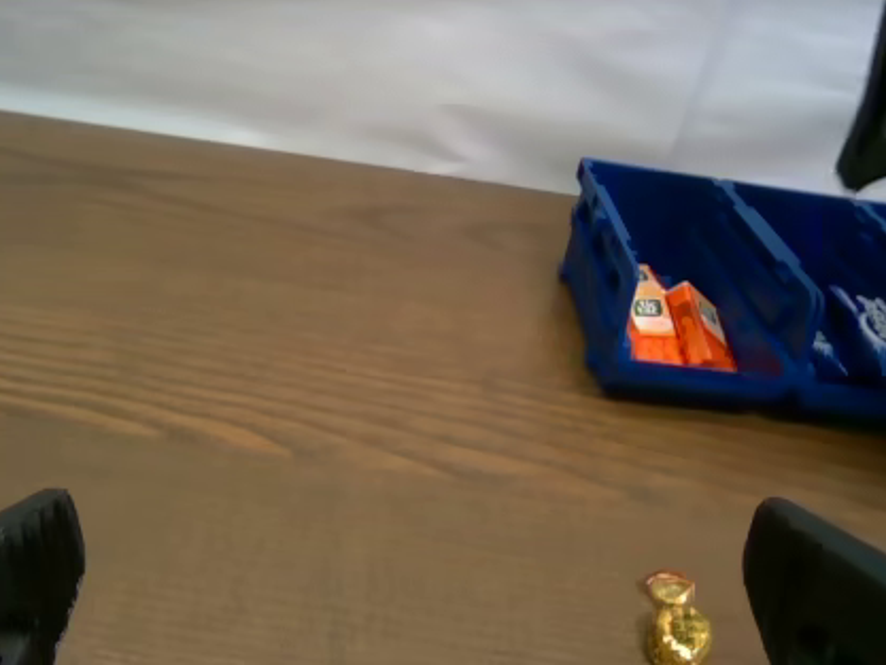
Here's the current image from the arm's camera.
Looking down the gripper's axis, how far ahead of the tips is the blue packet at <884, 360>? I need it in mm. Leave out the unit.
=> 259
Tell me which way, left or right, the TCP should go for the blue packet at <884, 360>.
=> right
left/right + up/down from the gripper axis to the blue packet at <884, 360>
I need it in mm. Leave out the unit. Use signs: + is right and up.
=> (247, -128)
